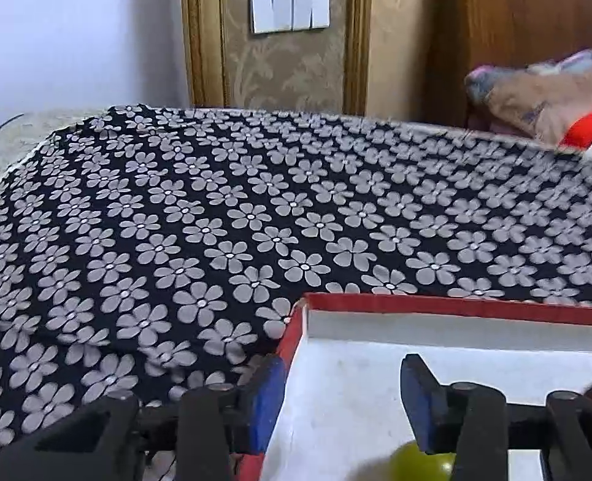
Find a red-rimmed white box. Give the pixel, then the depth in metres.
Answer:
[520, 310], 0.237 metres

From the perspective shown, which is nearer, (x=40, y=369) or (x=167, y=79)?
(x=40, y=369)

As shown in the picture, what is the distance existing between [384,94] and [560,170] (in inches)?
28.63

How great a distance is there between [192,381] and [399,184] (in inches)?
10.68

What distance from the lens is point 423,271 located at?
1.062ft

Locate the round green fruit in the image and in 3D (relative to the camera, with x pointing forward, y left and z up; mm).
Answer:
[416, 467], at (171, -49, -95)

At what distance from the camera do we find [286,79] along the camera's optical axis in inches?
36.45

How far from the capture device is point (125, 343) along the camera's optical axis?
27.0 centimetres

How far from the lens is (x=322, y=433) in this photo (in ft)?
0.714

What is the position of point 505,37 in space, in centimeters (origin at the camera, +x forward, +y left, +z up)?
(105.7, -55.0, 55.4)

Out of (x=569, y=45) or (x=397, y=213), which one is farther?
(x=569, y=45)

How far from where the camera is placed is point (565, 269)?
1.050 ft

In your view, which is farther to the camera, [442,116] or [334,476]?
[442,116]

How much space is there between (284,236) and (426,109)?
0.954m

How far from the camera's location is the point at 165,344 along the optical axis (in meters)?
0.273

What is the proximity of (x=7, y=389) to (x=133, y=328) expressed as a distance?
0.320ft

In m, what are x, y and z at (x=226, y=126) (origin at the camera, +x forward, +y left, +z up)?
(0.538, 0.085, 0.137)

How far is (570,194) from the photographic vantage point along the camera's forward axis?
409 millimetres

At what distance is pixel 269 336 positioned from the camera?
272 millimetres
